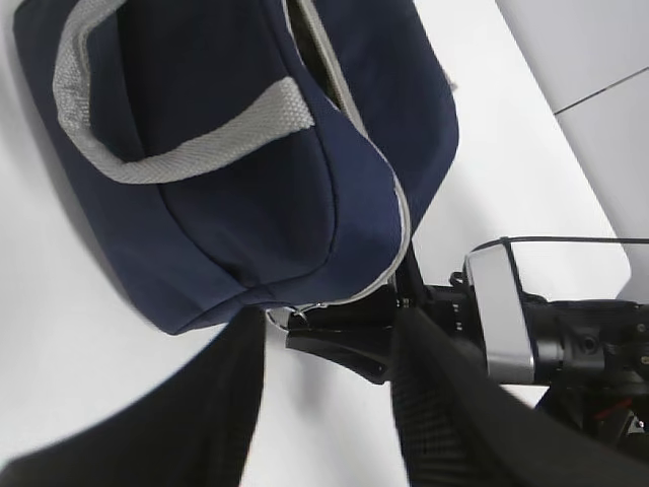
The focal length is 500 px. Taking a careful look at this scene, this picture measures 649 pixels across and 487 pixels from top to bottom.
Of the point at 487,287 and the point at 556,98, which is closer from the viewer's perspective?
the point at 487,287

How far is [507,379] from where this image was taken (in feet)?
0.897

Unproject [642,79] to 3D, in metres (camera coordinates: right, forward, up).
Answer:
(0.434, 0.688, 0.200)

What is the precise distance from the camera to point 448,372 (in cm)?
8.7

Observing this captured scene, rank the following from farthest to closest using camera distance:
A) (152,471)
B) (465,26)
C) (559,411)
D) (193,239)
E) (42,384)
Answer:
(465,26) > (559,411) > (42,384) > (193,239) > (152,471)

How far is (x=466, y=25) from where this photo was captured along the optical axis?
70.3 cm

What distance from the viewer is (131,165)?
230mm

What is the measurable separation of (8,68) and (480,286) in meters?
0.334

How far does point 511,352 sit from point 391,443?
18.6 centimetres

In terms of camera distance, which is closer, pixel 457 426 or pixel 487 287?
pixel 457 426

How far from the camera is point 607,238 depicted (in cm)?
72.1

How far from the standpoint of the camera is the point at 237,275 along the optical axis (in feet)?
0.835

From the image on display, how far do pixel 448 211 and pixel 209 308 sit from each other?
333mm

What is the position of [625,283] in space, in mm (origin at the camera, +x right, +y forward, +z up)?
(434, 728, -83)

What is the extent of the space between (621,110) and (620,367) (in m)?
0.573

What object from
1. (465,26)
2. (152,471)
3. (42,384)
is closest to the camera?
(152,471)

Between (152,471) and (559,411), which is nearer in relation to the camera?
(152,471)

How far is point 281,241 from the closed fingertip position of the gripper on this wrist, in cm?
9.3

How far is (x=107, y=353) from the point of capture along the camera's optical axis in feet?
1.031

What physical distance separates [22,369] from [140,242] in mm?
103

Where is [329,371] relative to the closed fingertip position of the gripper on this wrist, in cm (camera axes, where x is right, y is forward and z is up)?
(0.1, 27.9, -8.5)

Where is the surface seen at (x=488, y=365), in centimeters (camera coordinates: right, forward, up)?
(8.9, 27.3, -7.6)

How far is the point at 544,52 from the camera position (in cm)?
76.4

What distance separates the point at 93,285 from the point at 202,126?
16.1cm

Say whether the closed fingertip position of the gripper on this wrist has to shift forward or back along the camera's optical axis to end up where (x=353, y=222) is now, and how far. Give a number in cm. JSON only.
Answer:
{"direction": "forward", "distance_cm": 7.9}

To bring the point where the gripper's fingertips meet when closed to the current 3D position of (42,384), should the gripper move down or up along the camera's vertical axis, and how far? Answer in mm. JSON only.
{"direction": "down", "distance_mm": 59}

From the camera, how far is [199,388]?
0.260 ft
